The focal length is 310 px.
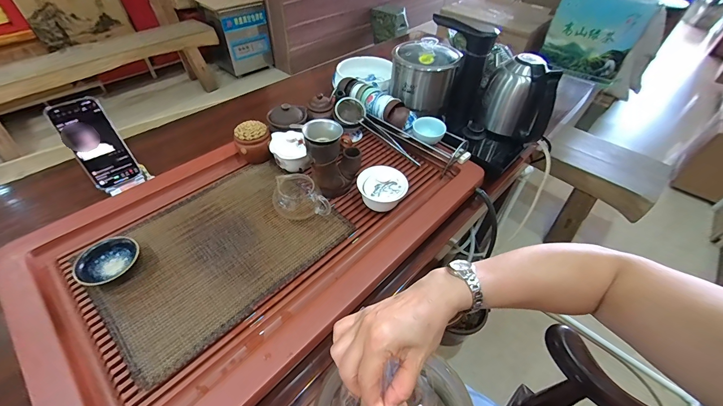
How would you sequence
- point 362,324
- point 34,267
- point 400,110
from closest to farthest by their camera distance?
1. point 362,324
2. point 34,267
3. point 400,110

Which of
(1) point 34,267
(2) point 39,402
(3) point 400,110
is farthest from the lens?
(3) point 400,110

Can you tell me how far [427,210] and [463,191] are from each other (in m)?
0.10

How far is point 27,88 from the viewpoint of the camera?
5.797 feet

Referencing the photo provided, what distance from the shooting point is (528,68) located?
2.214 ft

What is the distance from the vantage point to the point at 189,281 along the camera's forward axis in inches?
19.26

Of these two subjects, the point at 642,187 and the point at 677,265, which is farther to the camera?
the point at 677,265

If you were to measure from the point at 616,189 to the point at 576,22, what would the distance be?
95.3cm

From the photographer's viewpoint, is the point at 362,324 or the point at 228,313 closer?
the point at 362,324

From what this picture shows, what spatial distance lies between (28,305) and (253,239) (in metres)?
0.32

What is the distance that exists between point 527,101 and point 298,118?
1.691 feet

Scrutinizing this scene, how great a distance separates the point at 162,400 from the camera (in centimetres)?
38.8

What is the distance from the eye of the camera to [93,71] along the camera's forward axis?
1926 millimetres

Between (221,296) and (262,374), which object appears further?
(221,296)

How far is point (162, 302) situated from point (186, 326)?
59mm

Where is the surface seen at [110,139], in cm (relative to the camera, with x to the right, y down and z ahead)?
(-48.4, -12.3, 59.9)

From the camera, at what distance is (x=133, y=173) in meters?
0.64

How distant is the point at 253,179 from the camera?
644mm

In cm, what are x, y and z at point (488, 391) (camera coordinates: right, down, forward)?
(47.1, 70.1, 115.5)

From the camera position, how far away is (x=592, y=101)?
2.18m

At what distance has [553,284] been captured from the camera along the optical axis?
12.74 inches

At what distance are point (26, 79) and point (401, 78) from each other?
226.1cm

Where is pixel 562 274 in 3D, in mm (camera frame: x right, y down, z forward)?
(211, 75, 326)
